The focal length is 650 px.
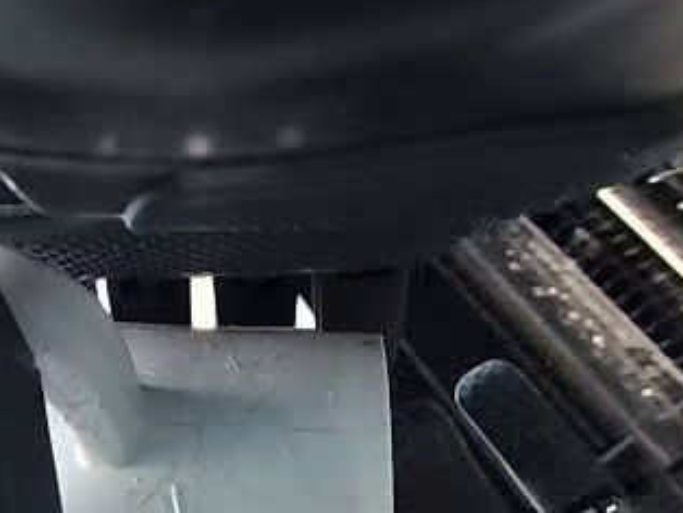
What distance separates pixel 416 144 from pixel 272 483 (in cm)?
5.4

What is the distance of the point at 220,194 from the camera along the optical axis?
0.209 ft

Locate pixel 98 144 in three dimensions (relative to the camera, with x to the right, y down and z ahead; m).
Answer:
(-0.020, -0.010, 0.054)

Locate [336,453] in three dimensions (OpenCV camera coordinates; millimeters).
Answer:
(-1, 30, 97)

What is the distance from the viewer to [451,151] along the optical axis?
0.211 ft

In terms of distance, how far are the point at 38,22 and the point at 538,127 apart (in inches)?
1.67

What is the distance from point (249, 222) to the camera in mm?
72

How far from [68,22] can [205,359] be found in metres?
0.064

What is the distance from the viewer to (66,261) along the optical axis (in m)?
0.079

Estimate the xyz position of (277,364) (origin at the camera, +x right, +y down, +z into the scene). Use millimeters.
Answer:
(-10, 17, 105)

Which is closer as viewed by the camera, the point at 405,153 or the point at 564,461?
the point at 405,153

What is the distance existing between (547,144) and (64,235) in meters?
0.051

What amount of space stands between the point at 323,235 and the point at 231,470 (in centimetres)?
3.8

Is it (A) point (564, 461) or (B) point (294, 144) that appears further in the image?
(A) point (564, 461)

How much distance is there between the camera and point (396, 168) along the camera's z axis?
0.066 m

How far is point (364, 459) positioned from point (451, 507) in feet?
0.188

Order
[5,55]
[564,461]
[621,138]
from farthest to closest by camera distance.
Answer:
1. [564,461]
2. [621,138]
3. [5,55]

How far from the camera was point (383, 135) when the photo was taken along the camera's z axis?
0.062 meters

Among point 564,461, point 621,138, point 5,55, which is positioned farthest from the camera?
point 564,461

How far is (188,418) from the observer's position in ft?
0.311

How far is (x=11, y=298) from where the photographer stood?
70 mm

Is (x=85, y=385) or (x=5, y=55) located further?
(x=85, y=385)

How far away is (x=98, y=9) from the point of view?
0.048m
